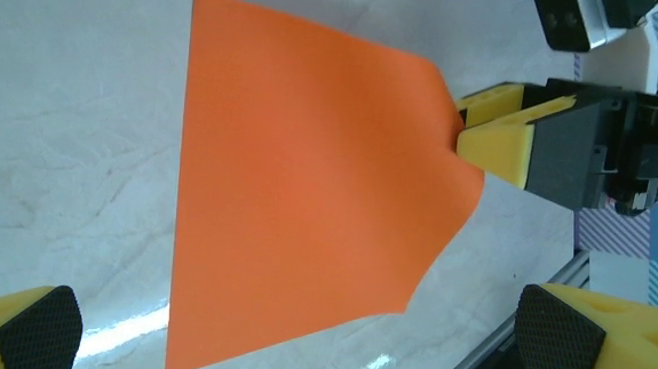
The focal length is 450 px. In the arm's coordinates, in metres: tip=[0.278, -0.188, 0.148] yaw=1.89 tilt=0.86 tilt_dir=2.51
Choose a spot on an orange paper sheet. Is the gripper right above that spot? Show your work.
Orange paper sheet: at (325, 185)
Spot straight below the gripper: (79, 225)
Gap right in the picture ~ 0.142 m
Gap up in the picture ~ 0.007 m
Picture right, in the arm's axes = (cos(yaw), sin(yaw)) = (cos(1.89), sin(1.89)) = (-0.314, 0.949)
Picture up, in the arm's axes = (-sin(yaw), cos(yaw)) = (-0.949, -0.314)
Move = gap right * picture right + gap up * picture up = 0.142 * (-0.314, 0.949) + 0.007 * (-0.949, -0.314) = (-0.051, 0.133) m
Goal = tip + move = (0.278, -0.188) + (-0.051, 0.133) = (0.227, -0.055) m
Length of the move = sqrt((-0.051)**2 + 0.133**2) = 0.142 m
Lined up (within 0.02 m)? 0.142 >= 0.02, so no
